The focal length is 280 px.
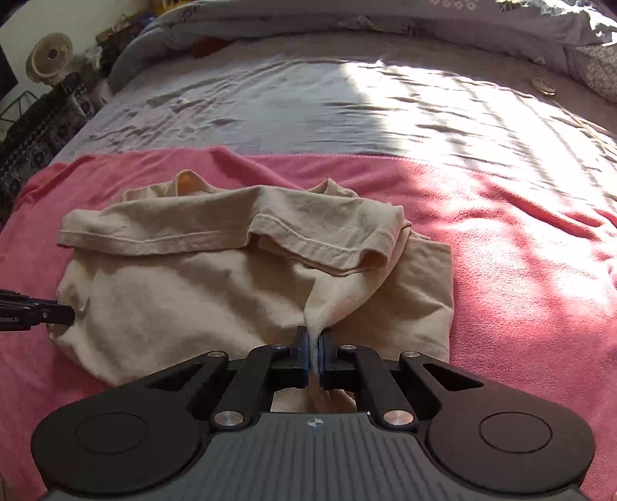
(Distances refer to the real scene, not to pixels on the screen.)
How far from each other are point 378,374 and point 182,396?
0.176 feet

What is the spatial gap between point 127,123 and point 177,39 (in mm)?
427

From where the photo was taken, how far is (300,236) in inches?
7.37

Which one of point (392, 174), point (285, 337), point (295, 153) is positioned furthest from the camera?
point (295, 153)

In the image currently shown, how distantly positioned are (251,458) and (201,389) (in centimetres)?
2.8

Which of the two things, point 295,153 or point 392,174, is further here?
point 295,153

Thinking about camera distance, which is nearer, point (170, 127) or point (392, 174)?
point (392, 174)

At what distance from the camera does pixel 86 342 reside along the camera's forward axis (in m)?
0.188

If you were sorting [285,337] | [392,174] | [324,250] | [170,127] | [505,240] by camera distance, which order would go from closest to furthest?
1. [285,337]
2. [324,250]
3. [505,240]
4. [392,174]
5. [170,127]

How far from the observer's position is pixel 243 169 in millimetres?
312

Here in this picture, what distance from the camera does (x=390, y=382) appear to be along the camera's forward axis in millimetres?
72

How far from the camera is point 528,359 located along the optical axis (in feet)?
0.566

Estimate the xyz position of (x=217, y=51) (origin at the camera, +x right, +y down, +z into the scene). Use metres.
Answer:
(-0.288, -0.631, 0.640)

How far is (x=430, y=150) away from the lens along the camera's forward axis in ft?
1.019

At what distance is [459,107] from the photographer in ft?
1.170

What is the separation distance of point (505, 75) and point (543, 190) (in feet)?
1.248

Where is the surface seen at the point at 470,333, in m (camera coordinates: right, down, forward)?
(0.120, 0.053, 0.195)

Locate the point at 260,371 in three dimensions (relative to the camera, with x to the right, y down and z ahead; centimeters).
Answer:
(-1.5, 3.0, 7.7)

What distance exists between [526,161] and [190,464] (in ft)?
1.409

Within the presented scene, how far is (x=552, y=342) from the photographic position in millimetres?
174

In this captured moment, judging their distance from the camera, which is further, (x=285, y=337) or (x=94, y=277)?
(x=94, y=277)

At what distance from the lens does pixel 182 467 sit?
0.039m

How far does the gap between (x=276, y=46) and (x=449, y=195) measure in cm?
61.3
